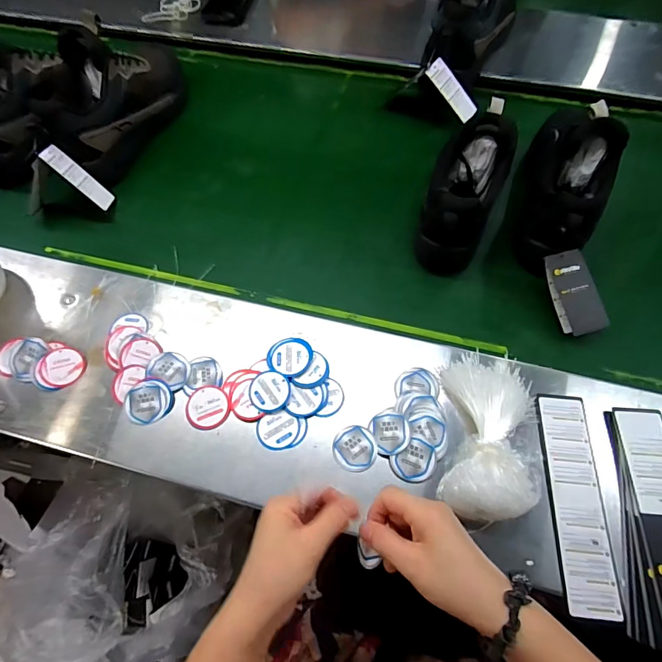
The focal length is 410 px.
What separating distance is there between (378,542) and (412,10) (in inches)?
50.82

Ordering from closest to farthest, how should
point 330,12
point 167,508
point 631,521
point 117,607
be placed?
point 631,521 → point 117,607 → point 167,508 → point 330,12

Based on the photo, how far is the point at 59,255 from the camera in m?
0.62

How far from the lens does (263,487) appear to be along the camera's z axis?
0.43 metres

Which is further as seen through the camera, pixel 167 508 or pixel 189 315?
pixel 167 508

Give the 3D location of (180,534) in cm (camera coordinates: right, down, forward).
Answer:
(-20.7, 28.1, 56.8)

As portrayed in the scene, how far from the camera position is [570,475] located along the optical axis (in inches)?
17.03

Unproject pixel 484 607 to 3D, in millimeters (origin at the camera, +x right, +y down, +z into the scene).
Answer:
(106, 191, 284)

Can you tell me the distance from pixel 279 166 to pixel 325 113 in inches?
6.50

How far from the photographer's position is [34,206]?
2.082 feet

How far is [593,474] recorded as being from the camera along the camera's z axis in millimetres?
436

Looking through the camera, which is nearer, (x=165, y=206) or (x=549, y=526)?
(x=549, y=526)

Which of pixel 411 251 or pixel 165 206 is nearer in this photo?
pixel 411 251

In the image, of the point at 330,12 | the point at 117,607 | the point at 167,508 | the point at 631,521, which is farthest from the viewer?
the point at 330,12

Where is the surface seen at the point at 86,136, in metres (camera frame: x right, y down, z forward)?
(-0.369, -0.294, 0.622)

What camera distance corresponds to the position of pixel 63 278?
57.0 centimetres

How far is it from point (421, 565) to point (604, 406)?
31.0cm

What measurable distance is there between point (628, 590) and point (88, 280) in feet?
2.32

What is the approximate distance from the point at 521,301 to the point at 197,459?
452mm

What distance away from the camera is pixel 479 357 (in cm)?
45.8

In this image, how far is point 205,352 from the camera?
51.0cm

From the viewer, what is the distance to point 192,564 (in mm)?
532

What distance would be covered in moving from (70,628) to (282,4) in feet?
4.51
